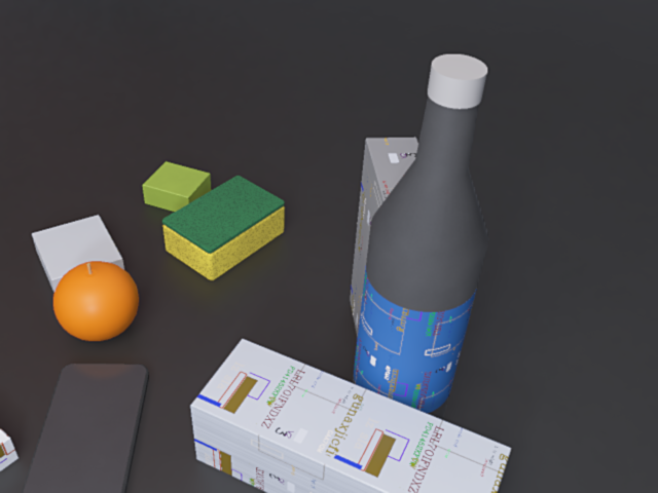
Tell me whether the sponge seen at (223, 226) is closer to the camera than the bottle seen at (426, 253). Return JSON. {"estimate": false}
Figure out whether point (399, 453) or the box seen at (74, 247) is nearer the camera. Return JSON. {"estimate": "point (399, 453)"}
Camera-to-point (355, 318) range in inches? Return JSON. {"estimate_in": 25.5}
